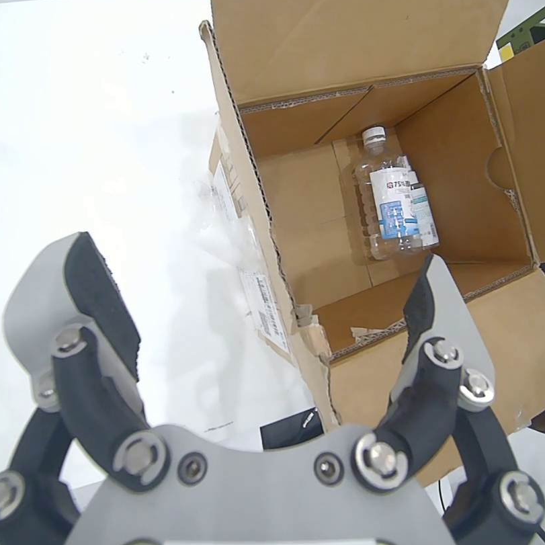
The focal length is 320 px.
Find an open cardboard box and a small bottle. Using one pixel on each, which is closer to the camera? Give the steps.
Open cardboard box: at (357, 19), depth ≈ 26.0 cm
Small bottle: at (422, 212), depth ≈ 45.3 cm
Compare the depths: 26.0 < 45.3
Answer: open cardboard box
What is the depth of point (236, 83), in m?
0.259
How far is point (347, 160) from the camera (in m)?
0.474
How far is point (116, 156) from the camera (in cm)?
39.5
